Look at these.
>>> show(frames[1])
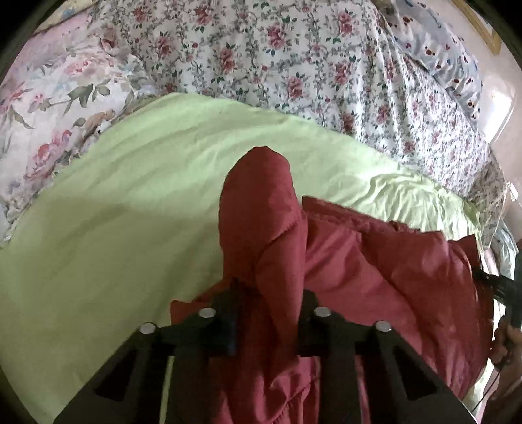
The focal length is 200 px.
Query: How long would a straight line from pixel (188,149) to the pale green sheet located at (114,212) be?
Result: Straight line: 17.8 cm.
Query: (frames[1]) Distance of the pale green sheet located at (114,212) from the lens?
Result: The pale green sheet located at (114,212) sits about 24.6 cm away.
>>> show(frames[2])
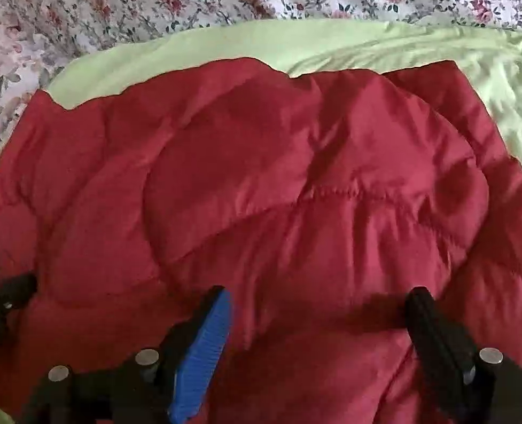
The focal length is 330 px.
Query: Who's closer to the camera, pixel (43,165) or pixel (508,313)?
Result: Pixel (508,313) is closer.
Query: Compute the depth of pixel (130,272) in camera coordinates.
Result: Roughly 15.2 cm from the viewpoint.
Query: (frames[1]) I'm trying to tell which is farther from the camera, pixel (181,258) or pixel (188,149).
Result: Pixel (188,149).
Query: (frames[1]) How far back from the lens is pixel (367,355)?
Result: Its depth is about 6.0 cm.
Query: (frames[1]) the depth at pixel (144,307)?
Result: 19.9 cm or so.
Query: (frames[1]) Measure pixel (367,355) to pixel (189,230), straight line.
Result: I'd say 27.2 cm.
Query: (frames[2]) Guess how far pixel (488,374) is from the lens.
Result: Maybe 5.7 cm.
